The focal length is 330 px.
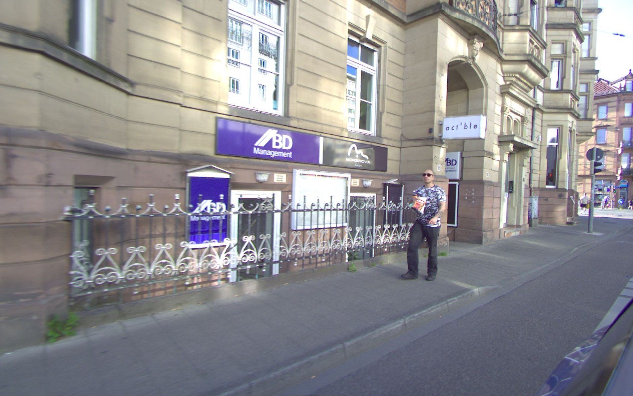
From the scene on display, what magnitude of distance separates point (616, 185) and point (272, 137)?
63056 millimetres

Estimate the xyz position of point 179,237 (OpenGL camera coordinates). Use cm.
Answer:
(-186, -58, -458)

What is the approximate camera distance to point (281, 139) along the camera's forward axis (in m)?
5.83

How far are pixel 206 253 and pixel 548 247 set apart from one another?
11.4 m

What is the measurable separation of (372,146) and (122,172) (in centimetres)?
518

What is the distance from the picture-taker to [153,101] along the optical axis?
437 cm

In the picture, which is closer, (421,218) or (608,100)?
(421,218)

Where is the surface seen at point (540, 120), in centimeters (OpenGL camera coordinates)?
(1092, 338, -1569)

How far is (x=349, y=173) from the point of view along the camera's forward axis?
6.85m

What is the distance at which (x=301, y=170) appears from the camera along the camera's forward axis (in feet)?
19.7

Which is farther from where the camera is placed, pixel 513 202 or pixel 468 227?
pixel 513 202

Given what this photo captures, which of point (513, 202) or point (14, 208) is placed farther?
point (513, 202)

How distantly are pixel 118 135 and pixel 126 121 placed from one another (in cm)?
27

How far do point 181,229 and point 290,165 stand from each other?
87.2 inches

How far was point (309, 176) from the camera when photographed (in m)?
6.20

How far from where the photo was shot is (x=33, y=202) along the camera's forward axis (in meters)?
2.85

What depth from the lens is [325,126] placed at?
6.56 meters

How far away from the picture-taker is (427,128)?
7.83 meters

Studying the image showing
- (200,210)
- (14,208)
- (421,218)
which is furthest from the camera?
(421,218)

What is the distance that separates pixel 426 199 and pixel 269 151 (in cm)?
274

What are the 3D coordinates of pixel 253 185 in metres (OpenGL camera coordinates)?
(-0.99, 0.14, -5.53)

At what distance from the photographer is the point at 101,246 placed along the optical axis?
374 cm

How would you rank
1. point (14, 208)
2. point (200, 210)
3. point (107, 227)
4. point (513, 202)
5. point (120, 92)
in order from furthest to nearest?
1. point (513, 202)
2. point (200, 210)
3. point (120, 92)
4. point (107, 227)
5. point (14, 208)
